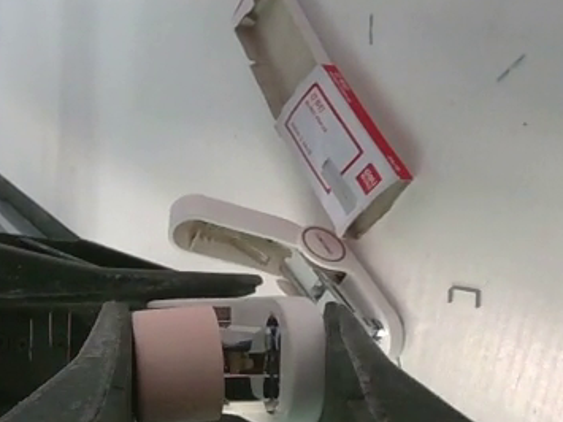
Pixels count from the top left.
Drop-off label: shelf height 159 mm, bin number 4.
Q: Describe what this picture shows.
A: A robot or hand-held gripper is over a white surface with an open white stapler, a red and white box lying open, and a few loose staples scattered around.
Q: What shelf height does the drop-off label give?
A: The label gives a shelf height of 159 mm.
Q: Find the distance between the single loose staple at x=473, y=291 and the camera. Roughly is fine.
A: Roughly 25 cm.
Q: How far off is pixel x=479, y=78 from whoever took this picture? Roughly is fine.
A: Roughly 25 cm.
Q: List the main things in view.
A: Gripper, stapler, small open box, loose staples
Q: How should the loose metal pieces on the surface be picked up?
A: Gently, avoiding the sharp points
